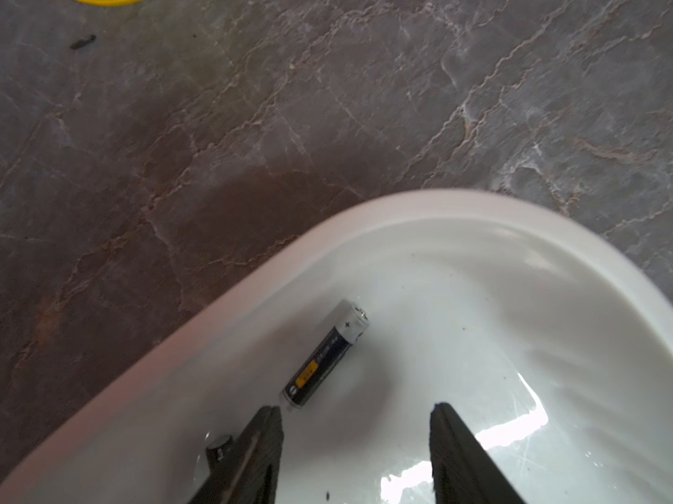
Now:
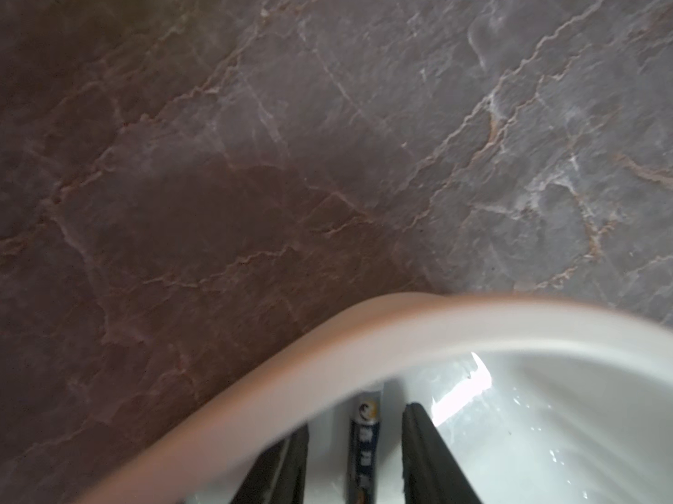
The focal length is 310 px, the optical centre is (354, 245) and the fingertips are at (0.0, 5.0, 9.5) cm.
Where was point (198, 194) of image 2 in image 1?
[247, 195]
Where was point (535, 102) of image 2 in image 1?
[499, 106]
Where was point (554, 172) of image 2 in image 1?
[521, 158]
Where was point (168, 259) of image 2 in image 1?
[226, 245]
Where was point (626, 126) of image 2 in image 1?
[578, 117]
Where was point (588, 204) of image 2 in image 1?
[554, 181]
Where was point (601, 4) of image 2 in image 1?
[545, 29]
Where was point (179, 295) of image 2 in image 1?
[234, 271]
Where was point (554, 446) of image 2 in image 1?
[545, 386]
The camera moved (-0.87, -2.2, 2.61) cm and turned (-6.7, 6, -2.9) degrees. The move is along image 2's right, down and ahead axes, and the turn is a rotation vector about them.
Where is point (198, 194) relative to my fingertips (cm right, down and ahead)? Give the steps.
In image 1: (247, 195)
Lens distortion: small
With the camera's turn undone = (247, 195) rotated by (6.7, -6, 2.9) degrees = (209, 147)
Shift in y = 147 - 194 = -47 px
Pixels from centre = 147 - 245 = -98 px
Depth = (focal length * move down - pixels from centre * move ahead) / shift = (310 * (-2.2) - (-98) * 2.61) / (-47) = (-682 - (-255.78)) / (-47) = -426.22 / (-47) = 9.1 cm
Right of the camera = (x - centre x) * depth / focal length = (198 - 354) * 9.1 / 310 = -4.6 cm
Down from the camera = (y - centre y) * depth / focal length = (194 - 245) * 9.1 / 310 = -1.5 cm
From the fingertips = (right, down, depth) - fingertips = (-4.6, -1.5, 9.1) - (0.0, 5.0, 9.5) = (-4.6, -6.5, -0.4) cm
Between the fingers? no
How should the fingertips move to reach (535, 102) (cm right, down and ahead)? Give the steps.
In image 1: (499, 106)
Lens distortion: small
With the camera's turn undone = (499, 106) rotated by (6.7, -6, 2.9) degrees = (476, 74)
Shift in x = 476 - 535 = -59 px
Pixels from centre = 476 - 354 = 122 px
Depth = (focal length * move right - pixels from centre * move ahead) / shift = (310 * (-0.87) - 122 * 2.61) / (-59) = (-269.7 - 318.42) / (-59) = -588.12 / (-59) = 10.0 cm
Right of the camera ≈ 5.8 cm
Down from the camera ≈ -4.3 cm
From the fingertips = (right, down, depth) - fingertips = (5.8, -4.3, 10.0) - (0.0, 5.0, 9.5) = (5.8, -9.3, 0.5) cm
Between the fingers? no
